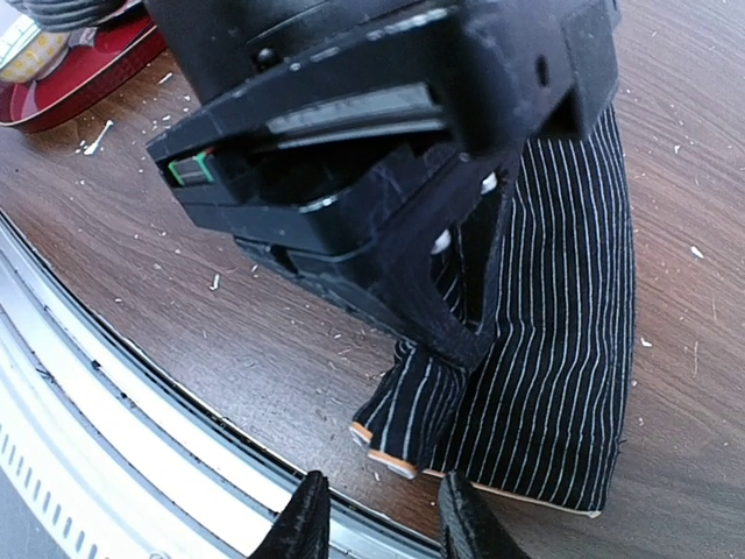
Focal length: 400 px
Would the striped fabric at column 531, row 424 remain out ahead of the end effector after it moves 2.6 cm forward? Yes or no?
Answer:
yes
Would the red dish at column 101, row 70 remain out ahead of the end effector after it moves 10 cm forward? Yes or no?
Answer:
yes
I need to point straight at the red dish at column 101, row 70. How much left/right, how much up/down?
Answer:
To face the red dish at column 101, row 70 head-on, the hand should translate 21.0 cm left and 14.3 cm up.
